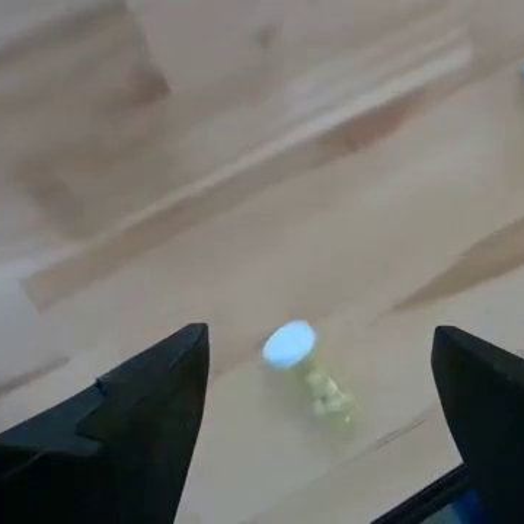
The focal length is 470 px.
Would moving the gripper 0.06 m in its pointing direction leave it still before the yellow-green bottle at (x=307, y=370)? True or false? true
